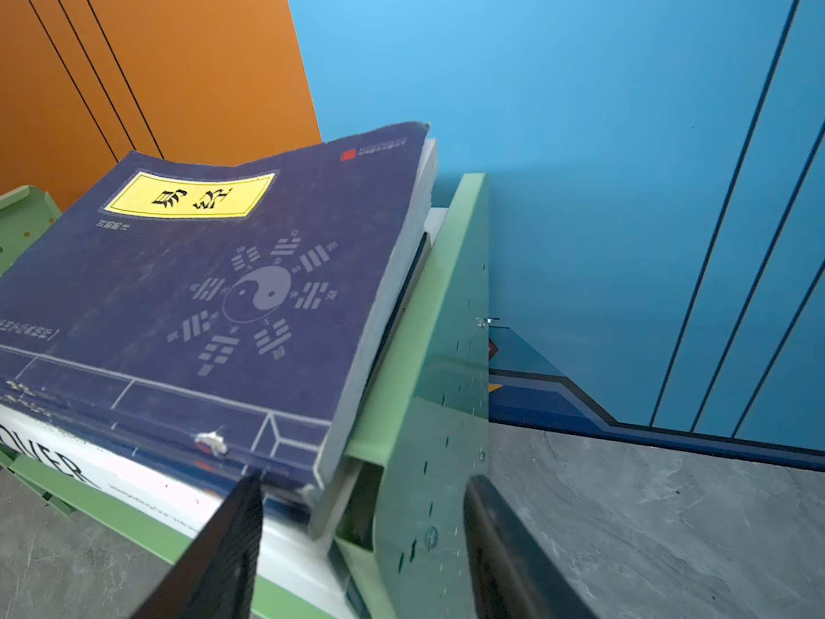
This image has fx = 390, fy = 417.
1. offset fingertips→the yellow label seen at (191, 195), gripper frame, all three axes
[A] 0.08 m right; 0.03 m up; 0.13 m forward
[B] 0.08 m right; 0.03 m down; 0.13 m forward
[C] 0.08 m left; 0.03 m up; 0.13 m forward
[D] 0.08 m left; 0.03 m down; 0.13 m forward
[C]
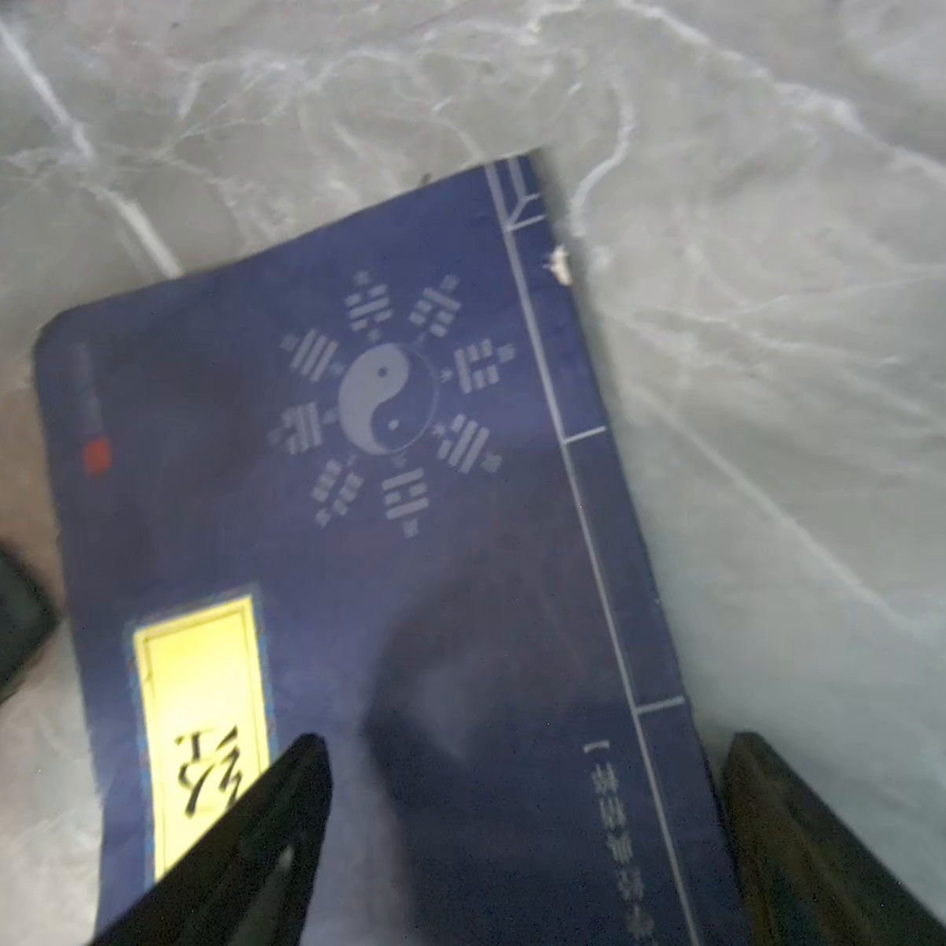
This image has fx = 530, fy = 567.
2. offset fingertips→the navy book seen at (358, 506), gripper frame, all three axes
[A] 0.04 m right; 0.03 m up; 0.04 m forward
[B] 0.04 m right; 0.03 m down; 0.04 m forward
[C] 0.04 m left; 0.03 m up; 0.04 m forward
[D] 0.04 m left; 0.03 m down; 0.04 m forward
[C]
